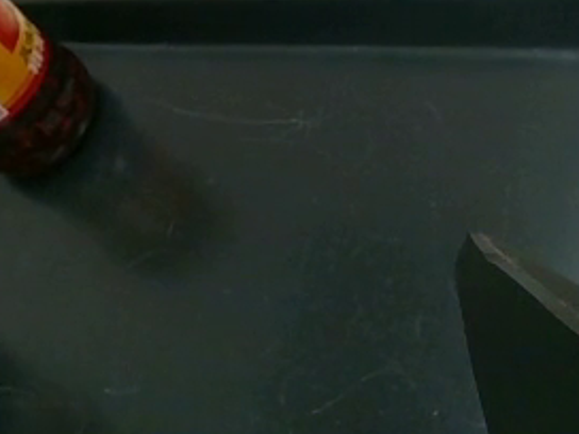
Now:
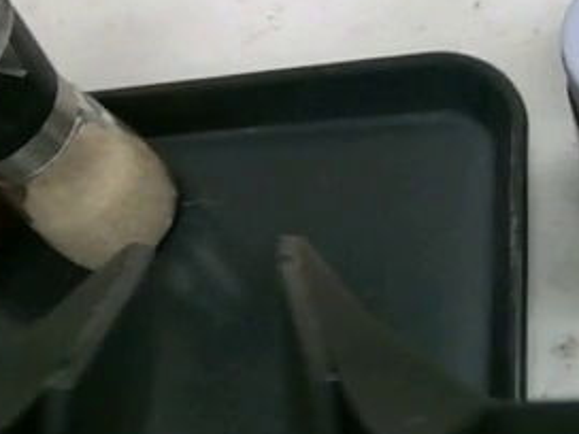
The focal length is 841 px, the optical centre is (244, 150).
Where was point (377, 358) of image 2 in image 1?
on the gripper
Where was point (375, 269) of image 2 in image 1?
[487, 216]
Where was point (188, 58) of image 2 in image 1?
out of view
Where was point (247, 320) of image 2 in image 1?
[338, 256]
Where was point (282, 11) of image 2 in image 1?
out of view
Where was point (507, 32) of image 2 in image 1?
out of view
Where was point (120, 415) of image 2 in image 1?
on the gripper
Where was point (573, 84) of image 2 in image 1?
out of view
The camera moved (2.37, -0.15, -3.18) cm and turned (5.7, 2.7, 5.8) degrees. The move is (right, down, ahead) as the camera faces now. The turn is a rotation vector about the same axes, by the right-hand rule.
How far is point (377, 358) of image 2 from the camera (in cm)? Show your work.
Match in image 1: it moves with the camera, so can't triangulate
Depth ≈ 9.0 cm
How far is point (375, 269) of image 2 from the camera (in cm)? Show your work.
Match in image 1: (487, 216)
Lens distortion: small
Corrected for the turn = (487, 216) rotated by (-5.7, -2.7, -5.8) degrees = (457, 277)
Parallax in x = 457 - 375 = 82 px
Pixels from centre = 457 - 244 = 213 px
Depth = (focal length · move right - pixels from centre · move ahead) / parallax = (841 · 2.37 - 213 · (-3.18)) / 82 = (1993.17 - (-677.34)) / 82 = 2670.51 / 82 = 32.6 cm
